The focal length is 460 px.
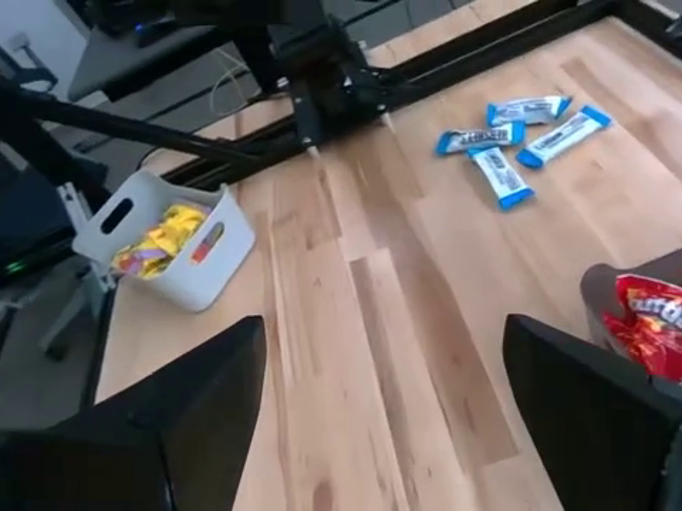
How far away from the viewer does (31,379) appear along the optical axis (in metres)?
1.870

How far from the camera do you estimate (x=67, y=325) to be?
189.5 centimetres

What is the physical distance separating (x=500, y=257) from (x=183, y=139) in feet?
1.399

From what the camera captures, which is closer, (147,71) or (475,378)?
(475,378)

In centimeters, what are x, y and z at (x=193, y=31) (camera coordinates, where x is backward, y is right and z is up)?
(-93.7, -29.9, 45.6)

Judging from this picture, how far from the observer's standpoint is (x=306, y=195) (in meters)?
0.584

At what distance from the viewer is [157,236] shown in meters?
0.586

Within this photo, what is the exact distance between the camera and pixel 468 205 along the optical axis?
47.7 cm

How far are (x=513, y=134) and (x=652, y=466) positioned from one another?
1.603ft

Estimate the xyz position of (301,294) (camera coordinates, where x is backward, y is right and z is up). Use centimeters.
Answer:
(-48.9, -4.1, -4.1)

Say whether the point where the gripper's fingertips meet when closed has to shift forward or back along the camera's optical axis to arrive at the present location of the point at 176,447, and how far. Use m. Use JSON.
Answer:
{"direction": "back", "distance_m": 0.046}

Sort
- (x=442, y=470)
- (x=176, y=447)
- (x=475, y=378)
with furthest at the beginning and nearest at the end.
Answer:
(x=475, y=378)
(x=442, y=470)
(x=176, y=447)

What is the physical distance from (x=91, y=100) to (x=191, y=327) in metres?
0.766

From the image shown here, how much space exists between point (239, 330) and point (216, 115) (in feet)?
9.025

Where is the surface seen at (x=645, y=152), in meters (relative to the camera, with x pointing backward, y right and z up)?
(-0.432, 0.290, 0.098)

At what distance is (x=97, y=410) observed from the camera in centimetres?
6.4

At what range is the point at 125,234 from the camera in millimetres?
606

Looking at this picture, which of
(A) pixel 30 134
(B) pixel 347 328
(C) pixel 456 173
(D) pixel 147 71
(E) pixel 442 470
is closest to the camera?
(E) pixel 442 470

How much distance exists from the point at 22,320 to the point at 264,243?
2.128m

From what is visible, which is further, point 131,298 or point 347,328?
point 131,298

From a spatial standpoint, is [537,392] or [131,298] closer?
[537,392]

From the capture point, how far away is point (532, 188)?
0.457 metres

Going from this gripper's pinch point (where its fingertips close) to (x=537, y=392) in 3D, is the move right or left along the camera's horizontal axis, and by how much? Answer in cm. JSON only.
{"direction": "right", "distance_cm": 2.7}

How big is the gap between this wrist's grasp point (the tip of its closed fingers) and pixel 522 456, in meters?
0.273

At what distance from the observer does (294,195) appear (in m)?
0.593

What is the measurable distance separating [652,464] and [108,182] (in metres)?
0.713

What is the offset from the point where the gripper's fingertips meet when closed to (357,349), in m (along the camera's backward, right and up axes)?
(-0.316, 0.003, -0.068)
